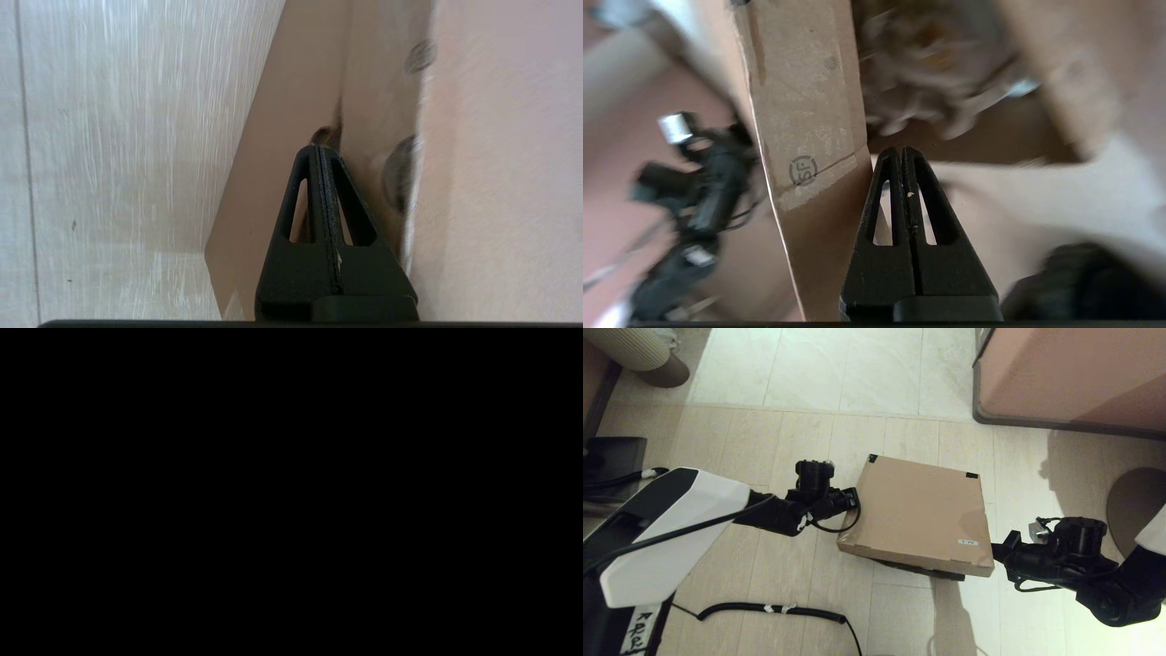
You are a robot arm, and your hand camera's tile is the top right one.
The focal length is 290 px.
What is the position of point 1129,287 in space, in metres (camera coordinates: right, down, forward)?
(0.292, 0.141, 0.333)

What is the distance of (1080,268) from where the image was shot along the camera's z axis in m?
0.355

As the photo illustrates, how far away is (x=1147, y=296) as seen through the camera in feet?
1.080

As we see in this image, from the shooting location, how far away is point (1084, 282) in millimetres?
348

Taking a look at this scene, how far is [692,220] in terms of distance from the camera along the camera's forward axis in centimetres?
38.5

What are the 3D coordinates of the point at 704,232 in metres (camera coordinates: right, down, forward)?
(-0.236, 0.093, 0.398)

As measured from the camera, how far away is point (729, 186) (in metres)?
0.380

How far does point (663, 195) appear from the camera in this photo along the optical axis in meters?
0.366

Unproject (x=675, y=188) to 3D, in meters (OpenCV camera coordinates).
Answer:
(-0.255, 0.030, 0.368)

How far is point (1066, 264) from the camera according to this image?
1.223 ft

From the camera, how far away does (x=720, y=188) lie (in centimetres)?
37.6

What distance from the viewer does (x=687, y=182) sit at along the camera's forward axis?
367 millimetres
